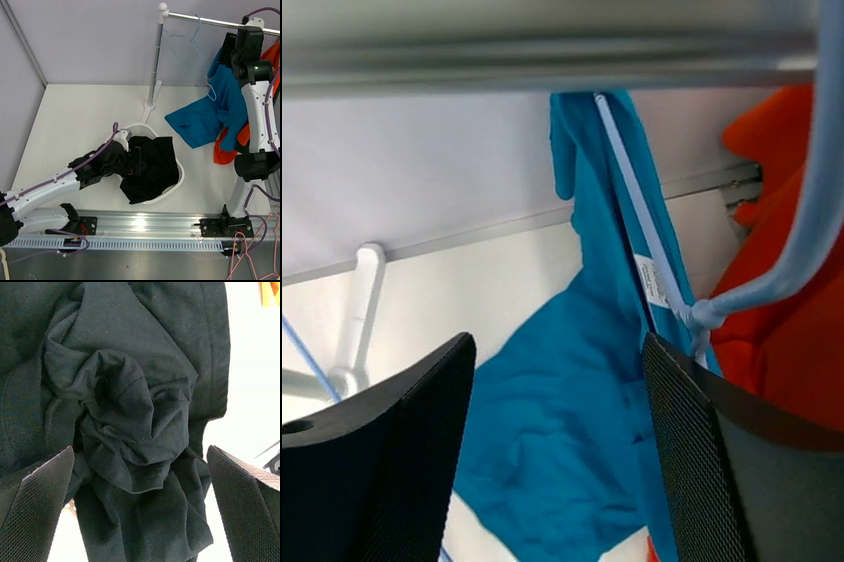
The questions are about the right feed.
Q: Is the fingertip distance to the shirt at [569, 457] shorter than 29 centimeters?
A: no
